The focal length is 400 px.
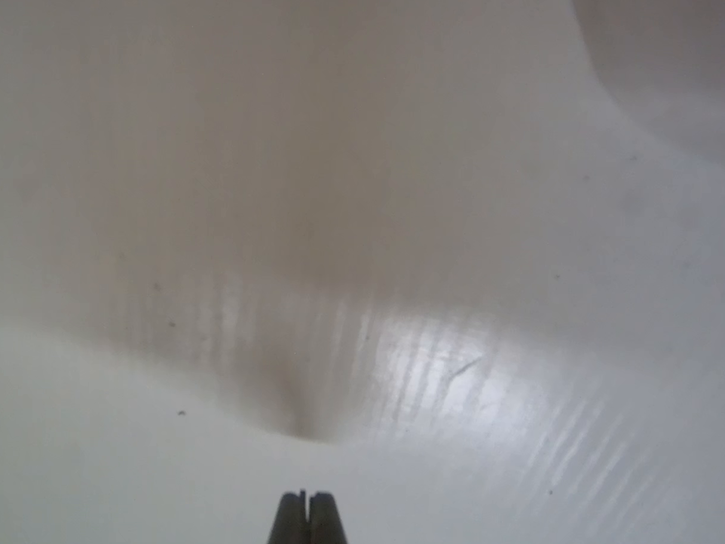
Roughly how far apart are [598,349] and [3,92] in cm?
13.5

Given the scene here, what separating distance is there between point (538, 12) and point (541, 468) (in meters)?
0.096

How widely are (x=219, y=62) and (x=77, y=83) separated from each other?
29 mm

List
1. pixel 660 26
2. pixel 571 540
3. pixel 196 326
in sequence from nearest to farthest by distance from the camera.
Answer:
pixel 660 26
pixel 196 326
pixel 571 540

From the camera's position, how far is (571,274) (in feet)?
0.292

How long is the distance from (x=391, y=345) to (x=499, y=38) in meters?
0.060

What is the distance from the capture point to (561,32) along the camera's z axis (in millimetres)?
73

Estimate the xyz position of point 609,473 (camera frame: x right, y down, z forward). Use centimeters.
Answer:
(6.1, 4.8, 10.9)

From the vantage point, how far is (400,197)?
0.271ft

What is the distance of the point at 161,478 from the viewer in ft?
0.359

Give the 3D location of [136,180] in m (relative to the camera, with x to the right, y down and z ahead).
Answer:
(-0.048, -0.018, 0.079)

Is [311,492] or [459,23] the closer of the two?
[459,23]

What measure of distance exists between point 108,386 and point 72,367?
10mm

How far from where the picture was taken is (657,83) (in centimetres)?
7.5

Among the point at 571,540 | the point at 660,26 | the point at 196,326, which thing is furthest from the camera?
the point at 571,540

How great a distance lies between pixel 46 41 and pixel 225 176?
0.131 feet

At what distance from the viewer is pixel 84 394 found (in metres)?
0.098

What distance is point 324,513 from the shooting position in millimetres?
82

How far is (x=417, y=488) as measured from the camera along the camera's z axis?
4.37 inches

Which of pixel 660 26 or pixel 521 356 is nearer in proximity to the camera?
pixel 660 26

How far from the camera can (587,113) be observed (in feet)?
0.254

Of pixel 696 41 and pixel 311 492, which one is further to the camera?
pixel 311 492

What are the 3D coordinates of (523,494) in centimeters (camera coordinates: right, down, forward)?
(4.2, 5.6, 11.2)
